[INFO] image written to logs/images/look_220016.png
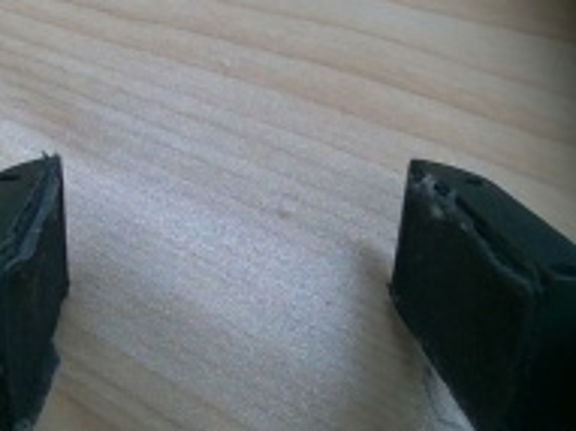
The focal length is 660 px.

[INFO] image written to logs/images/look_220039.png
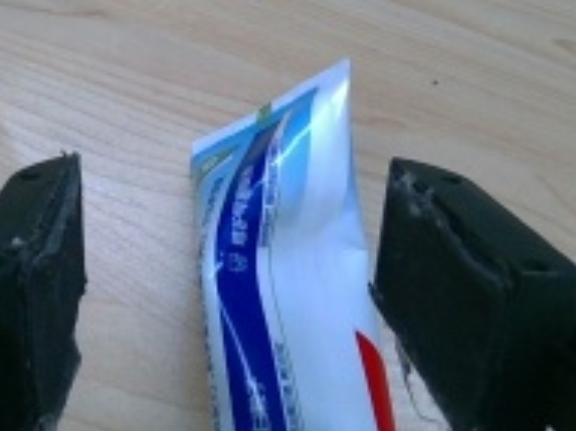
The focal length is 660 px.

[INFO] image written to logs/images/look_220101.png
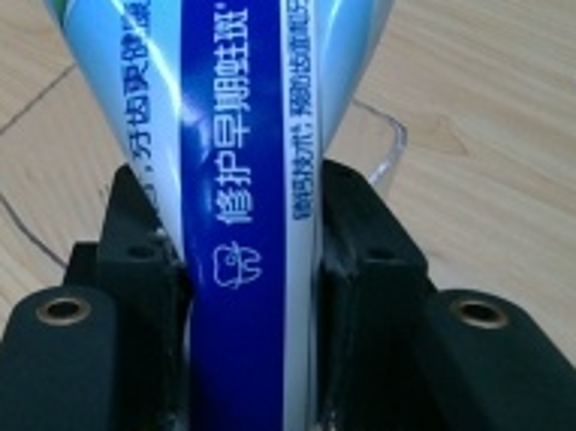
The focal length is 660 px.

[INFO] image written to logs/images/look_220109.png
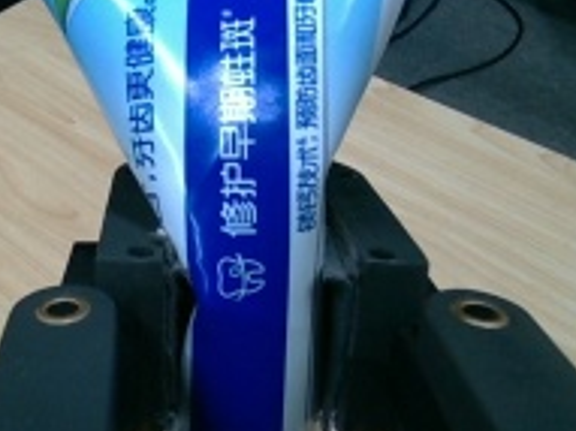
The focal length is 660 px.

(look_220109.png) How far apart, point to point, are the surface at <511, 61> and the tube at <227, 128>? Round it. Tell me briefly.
About 1.59 metres apart.
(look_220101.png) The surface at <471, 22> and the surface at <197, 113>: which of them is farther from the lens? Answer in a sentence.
That's the surface at <471, 22>.
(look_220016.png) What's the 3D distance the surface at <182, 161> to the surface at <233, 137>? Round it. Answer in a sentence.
It comes to 0.01 metres.
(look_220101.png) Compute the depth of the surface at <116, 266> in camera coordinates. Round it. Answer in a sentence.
It's about 0.08 metres away.
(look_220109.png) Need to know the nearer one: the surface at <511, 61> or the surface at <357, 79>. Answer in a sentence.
I'd say the surface at <357, 79>.
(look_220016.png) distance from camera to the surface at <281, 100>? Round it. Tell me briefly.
0.13 metres from the camera.
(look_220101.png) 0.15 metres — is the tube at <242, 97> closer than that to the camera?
yes
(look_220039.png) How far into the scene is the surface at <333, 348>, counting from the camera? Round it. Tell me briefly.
Estimated at 0.15 metres.
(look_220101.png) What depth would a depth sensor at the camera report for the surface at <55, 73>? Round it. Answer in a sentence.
I'd estimate 0.38 metres.
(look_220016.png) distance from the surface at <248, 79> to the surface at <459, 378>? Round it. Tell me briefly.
Around 0.07 metres.
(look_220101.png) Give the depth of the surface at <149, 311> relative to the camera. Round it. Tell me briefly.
Depth: 0.08 metres.
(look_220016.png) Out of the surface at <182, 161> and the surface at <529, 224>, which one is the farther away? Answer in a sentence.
It would be the surface at <182, 161>.
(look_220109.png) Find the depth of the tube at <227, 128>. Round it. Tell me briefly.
Roughly 0.08 metres.
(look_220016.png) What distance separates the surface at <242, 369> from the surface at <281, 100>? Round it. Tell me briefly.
About 0.05 metres apart.
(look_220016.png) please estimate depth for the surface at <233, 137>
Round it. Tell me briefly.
About 0.12 metres from the camera.
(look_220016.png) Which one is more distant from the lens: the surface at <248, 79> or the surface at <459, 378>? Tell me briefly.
Farther: the surface at <248, 79>
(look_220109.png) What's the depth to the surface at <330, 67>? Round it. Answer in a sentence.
The depth is 0.08 metres.
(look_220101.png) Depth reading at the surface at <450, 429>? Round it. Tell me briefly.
Looks like 0.07 metres.
